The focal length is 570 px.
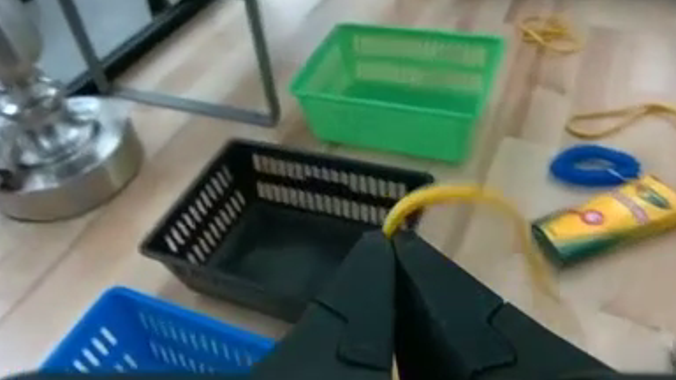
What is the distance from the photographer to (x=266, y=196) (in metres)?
0.424

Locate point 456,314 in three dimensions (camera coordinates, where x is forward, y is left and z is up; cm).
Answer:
(7.3, -1.5, -1.6)

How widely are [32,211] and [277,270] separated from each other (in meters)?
0.208

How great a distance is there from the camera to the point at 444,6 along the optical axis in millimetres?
631

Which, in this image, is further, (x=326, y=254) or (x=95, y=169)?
(x=95, y=169)

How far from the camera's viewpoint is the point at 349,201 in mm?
394

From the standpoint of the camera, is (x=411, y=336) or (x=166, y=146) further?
(x=166, y=146)

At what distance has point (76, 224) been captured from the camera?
445mm

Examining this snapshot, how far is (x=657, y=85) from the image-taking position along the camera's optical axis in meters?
0.482

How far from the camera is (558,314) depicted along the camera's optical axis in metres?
0.339

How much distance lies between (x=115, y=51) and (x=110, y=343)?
0.389 metres

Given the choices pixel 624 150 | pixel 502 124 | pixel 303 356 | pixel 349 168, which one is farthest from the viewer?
pixel 502 124

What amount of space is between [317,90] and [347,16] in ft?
0.633

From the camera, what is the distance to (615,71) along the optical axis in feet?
1.653

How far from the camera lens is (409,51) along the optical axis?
1.631ft

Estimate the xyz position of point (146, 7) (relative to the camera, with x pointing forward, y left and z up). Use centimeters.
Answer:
(73.9, 25.3, 24.1)

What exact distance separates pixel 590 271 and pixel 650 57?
0.267 m
